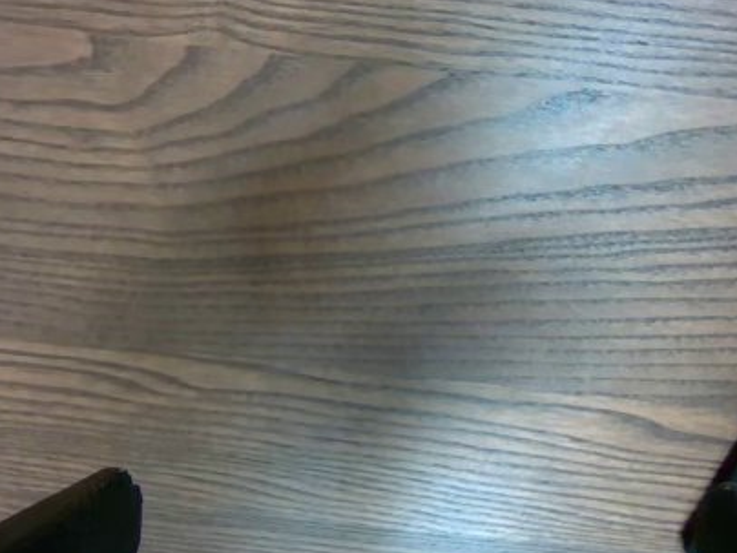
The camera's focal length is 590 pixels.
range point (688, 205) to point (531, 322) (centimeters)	7.4
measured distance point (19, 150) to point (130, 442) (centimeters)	12.6
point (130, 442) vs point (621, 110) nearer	point (621, 110)
